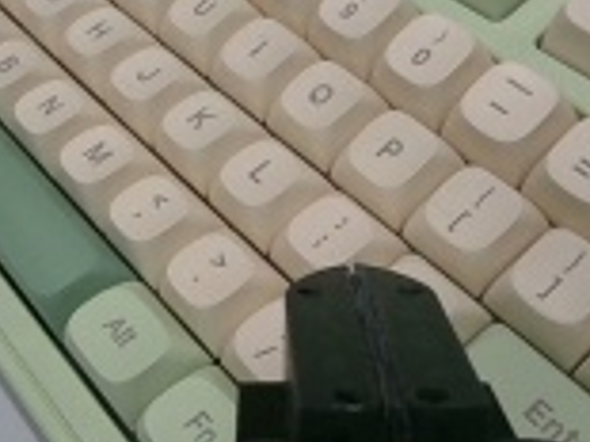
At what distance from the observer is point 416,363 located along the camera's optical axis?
0.264ft

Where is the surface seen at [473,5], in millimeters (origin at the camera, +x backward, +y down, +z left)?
(-167, -42, -35)

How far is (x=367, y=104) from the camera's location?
15.5 centimetres

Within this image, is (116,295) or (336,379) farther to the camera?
(116,295)

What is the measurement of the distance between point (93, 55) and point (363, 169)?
0.221ft

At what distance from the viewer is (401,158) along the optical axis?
14.6cm

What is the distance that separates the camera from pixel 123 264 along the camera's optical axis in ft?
0.49

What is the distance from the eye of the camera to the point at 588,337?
0.12m

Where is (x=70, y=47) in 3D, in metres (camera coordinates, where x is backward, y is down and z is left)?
(-0.181, -0.037, 0.049)

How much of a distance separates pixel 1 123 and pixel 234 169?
6.0cm

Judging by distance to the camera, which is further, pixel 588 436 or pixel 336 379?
pixel 588 436

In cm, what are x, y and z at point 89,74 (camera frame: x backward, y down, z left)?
(-17.8, -3.1, 4.4)

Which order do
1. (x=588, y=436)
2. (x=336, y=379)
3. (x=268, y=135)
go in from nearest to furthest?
(x=336, y=379) < (x=588, y=436) < (x=268, y=135)

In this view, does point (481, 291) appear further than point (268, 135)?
No

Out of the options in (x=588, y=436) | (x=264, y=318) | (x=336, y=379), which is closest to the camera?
(x=336, y=379)

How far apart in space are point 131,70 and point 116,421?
7.4cm

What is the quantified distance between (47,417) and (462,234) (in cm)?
7.6

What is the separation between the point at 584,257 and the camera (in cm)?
12.8

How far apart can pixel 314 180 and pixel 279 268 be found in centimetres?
1.7

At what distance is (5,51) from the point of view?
18.4 centimetres

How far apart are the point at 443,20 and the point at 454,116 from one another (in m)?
0.02

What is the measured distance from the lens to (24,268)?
0.15m

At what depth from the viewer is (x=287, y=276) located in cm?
14.3
